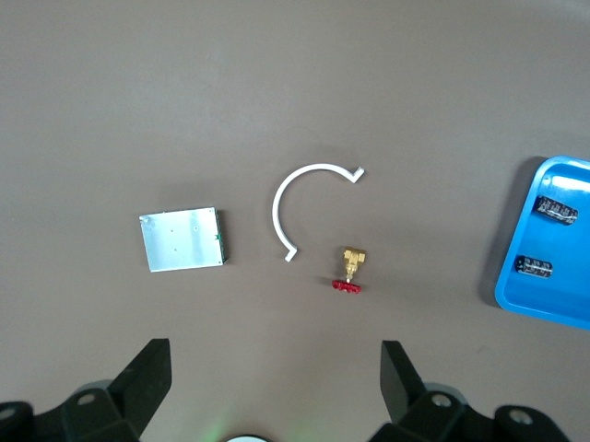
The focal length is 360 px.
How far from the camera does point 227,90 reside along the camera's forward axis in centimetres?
59.0

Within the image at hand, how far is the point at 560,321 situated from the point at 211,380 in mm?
628

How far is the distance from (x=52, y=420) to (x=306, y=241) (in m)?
0.531

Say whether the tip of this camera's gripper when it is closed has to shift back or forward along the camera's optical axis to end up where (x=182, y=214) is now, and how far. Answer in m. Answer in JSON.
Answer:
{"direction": "forward", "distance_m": 0.427}

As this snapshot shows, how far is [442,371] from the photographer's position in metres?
0.653

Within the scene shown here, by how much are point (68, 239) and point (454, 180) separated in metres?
0.688

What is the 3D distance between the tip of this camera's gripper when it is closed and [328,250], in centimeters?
46.7

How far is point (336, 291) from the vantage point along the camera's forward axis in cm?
63.8

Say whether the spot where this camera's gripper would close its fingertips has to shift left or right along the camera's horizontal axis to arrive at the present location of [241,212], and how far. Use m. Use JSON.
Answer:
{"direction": "left", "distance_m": 0.087}

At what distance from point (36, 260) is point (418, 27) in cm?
77.8

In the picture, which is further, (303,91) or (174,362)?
(174,362)

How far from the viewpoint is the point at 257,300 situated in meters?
0.649

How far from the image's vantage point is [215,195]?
0.620 metres

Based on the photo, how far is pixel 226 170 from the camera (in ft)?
2.009

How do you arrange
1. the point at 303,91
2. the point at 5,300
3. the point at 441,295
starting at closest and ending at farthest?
the point at 303,91, the point at 441,295, the point at 5,300

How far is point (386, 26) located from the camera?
56.0 cm

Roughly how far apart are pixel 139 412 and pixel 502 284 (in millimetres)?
607

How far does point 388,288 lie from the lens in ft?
2.073

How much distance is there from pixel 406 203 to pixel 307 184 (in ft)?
0.558

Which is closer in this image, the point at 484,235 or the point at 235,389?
the point at 484,235

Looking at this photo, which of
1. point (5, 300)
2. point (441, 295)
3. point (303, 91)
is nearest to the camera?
point (303, 91)

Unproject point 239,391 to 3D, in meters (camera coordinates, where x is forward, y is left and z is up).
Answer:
(0.682, 0.113, -0.320)

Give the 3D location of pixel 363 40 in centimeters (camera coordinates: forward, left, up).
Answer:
(56.6, -10.5, 29.3)

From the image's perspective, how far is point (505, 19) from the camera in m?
0.550

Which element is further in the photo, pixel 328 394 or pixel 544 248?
pixel 328 394

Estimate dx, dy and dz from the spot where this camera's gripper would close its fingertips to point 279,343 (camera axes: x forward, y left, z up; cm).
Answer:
(49.6, 2.3, -15.7)

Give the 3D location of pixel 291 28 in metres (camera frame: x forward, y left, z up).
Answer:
(0.568, 0.010, 0.315)
